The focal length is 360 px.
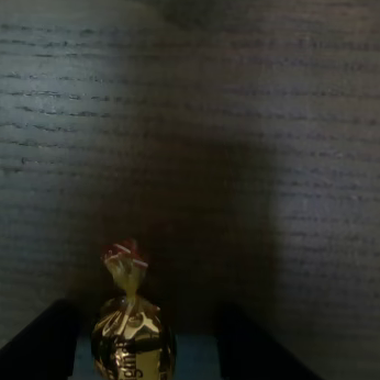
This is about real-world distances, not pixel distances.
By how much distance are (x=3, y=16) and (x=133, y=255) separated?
65 mm

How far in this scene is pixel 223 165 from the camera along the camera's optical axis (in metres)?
0.092

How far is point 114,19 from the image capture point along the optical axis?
0.083 meters

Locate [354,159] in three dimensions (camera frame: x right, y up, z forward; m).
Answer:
(0.041, 0.008, 0.095)

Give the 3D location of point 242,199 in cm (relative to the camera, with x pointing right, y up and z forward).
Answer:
(1.3, -0.2, 9.5)

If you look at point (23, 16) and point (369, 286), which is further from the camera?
point (369, 286)

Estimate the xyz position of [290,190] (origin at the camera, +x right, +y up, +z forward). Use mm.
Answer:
(25, 0, 96)

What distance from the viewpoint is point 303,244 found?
99mm

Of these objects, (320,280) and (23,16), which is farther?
(320,280)

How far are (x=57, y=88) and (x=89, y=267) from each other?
48mm

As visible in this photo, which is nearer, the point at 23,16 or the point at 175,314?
the point at 23,16

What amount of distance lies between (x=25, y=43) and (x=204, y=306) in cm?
8.3

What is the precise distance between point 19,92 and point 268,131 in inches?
2.46

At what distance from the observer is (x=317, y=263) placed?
0.101 meters

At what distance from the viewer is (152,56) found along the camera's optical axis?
0.085 metres

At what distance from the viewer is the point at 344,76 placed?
9.0 centimetres

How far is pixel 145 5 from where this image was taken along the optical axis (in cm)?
8.3

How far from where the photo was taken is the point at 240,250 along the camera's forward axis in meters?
0.098

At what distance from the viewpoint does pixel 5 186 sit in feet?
0.295

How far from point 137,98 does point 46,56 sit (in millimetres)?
24

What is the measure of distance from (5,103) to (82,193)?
29 millimetres
